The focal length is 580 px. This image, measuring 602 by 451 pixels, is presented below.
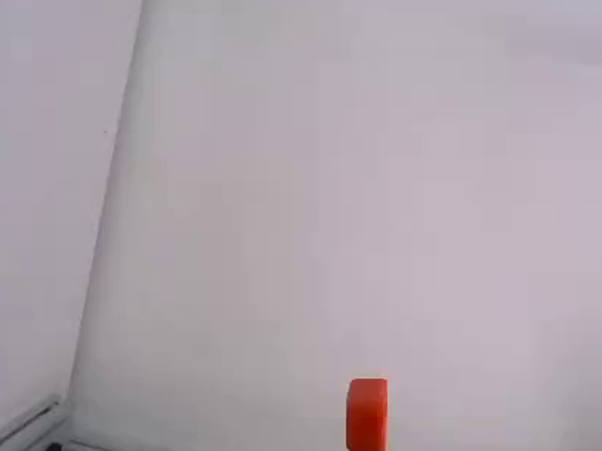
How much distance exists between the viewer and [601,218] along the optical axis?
840 mm

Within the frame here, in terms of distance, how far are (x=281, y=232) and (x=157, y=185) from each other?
20.4 cm

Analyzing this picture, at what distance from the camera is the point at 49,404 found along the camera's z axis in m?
0.91

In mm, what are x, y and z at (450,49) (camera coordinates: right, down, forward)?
(222, -260, 859)

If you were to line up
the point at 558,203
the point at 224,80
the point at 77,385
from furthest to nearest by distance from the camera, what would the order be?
the point at 77,385 → the point at 224,80 → the point at 558,203

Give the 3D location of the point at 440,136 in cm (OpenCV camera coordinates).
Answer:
(21.0, -13.4, 86.8)

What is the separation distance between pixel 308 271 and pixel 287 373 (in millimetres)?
169

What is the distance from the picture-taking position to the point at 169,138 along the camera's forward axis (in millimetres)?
926

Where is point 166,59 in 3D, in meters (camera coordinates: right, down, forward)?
(-0.197, -0.245, 0.919)

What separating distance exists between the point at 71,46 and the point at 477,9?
51.4cm

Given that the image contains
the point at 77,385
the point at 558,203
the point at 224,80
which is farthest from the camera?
the point at 77,385

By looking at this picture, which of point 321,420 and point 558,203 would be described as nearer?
point 558,203

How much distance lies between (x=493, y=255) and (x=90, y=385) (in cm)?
68.1

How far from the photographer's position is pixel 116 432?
3.175 ft

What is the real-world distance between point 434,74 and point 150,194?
470mm

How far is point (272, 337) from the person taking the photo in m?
0.92

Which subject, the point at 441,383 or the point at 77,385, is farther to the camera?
the point at 77,385

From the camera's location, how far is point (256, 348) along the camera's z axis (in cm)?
92.6

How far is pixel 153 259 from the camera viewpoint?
0.94m

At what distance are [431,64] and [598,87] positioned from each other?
0.830 feet

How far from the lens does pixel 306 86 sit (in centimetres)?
89.2

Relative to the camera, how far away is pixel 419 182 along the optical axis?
2.877 feet
